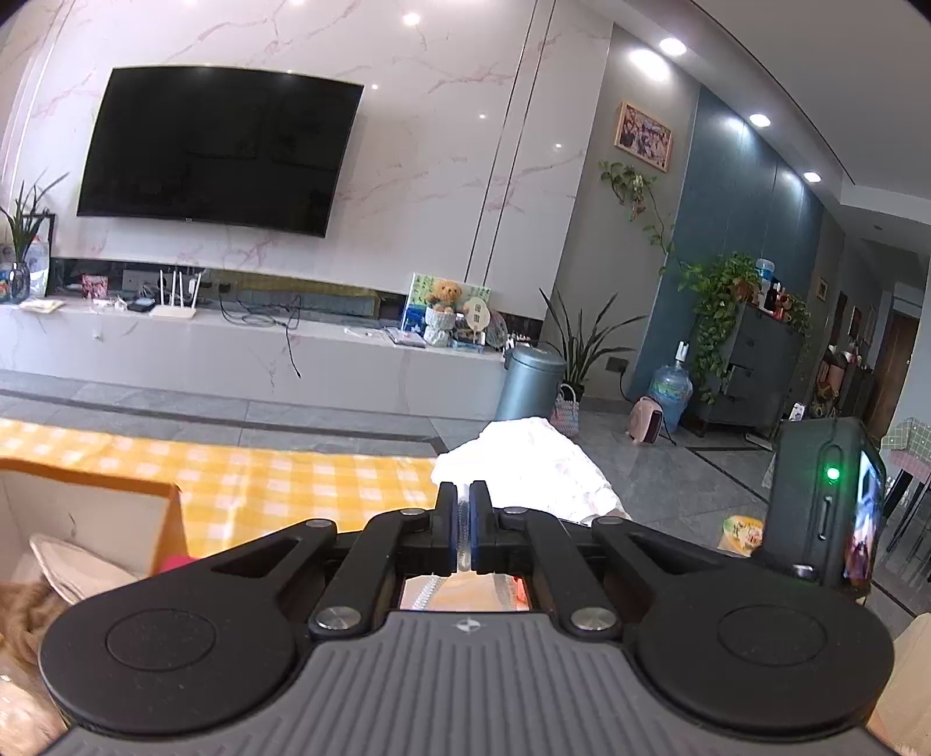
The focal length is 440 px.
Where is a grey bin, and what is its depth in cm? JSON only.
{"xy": [535, 371], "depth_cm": 171.0}
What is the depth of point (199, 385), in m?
1.434
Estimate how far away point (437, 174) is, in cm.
169.9
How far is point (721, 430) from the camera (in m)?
2.751
